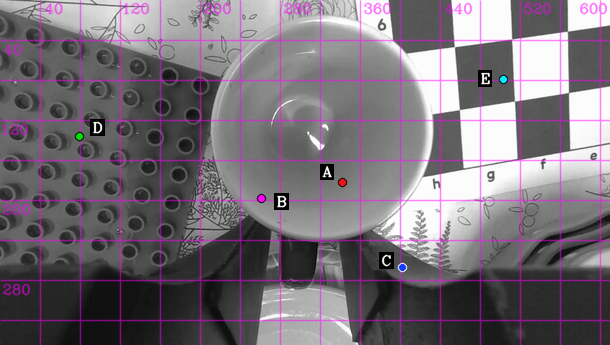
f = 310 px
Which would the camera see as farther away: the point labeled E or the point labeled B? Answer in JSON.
{"answer": "point labeled E"}
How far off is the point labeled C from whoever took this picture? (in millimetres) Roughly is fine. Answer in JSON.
{"answer_mm": 78}
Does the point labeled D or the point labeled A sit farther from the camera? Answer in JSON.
{"answer": "point labeled D"}
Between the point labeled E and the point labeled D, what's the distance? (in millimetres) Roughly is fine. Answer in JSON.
{"answer_mm": 243}
